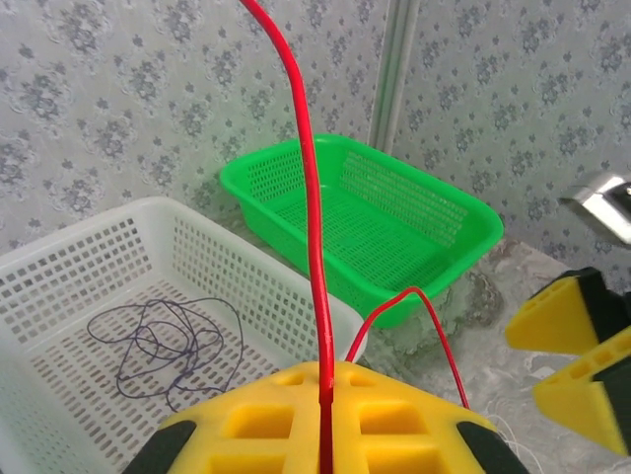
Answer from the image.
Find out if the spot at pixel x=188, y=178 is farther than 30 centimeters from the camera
yes

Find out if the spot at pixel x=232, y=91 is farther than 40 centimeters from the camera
yes

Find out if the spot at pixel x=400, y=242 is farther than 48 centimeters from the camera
yes

